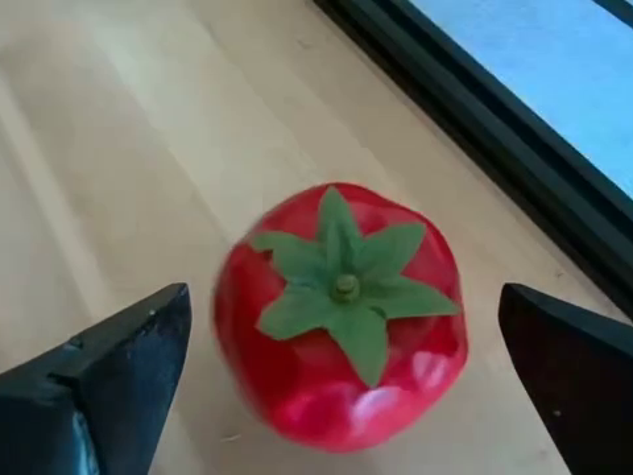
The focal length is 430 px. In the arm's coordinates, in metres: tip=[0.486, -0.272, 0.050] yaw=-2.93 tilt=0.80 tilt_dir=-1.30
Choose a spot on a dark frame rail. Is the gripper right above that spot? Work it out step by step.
Dark frame rail: at (516, 145)
Going straight down, the gripper lands at: (344, 310)
Gap right in the picture ≈ 0.064 m
Gap up in the picture ≈ 0.066 m
Picture right, in the arm's axes = (cos(yaw), sin(yaw)) = (cos(-2.93), sin(-2.93)) = (-0.978, -0.210)
Picture up, in the arm's axes = (-sin(yaw), cos(yaw)) = (0.210, -0.978)
Move = gap right × picture right + gap up × picture up = 0.064 × (-0.978, -0.210) + 0.066 × (0.210, -0.978) = (-0.049, -0.078) m
New position = tip + move = (0.486, -0.272) + (-0.049, -0.078) = (0.437, -0.350) m
Length of the move = √((-0.049)² + (-0.078)²) = 0.092 m
Lined up (within 0.02 m)? 0.092 ≥ 0.02, so no
